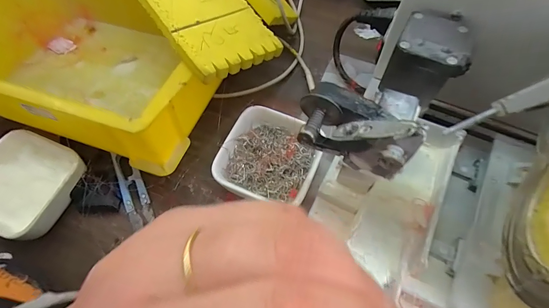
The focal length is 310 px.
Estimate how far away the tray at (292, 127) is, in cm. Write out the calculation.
Edges: (225, 139), (314, 177)
Real span: about 8.5 cm
Apparent span = sqrt((314 - 225)^2 + (177 - 139)^2) = 97 px
Distance = focal length * real span / apparent span = 310 * 8.5 / 97 = 27.2 cm
